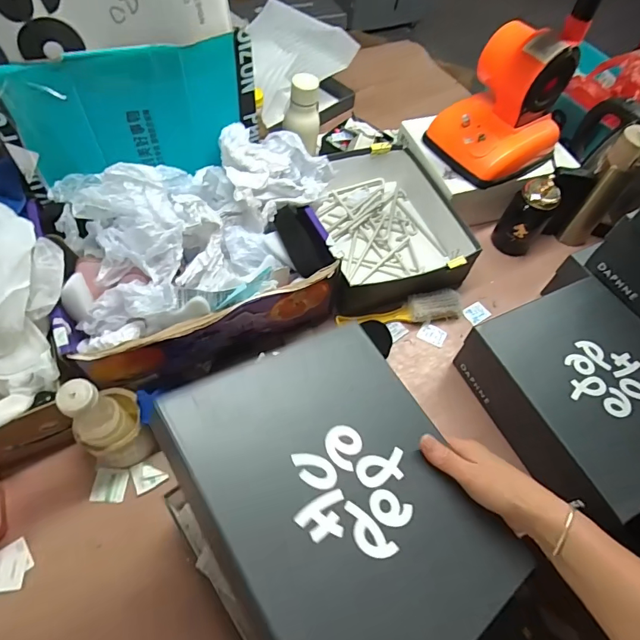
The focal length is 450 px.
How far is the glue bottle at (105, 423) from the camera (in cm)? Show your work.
Endpoints: (81, 378), (130, 467)
True span ≈ 13.2 cm
Span in the image = √((130 − 81)² + (467 − 378)²) = 102 px
Depth = focal length × true span ÷ span in the image = 450 × 13.2 ÷ 102 = 58.2 cm
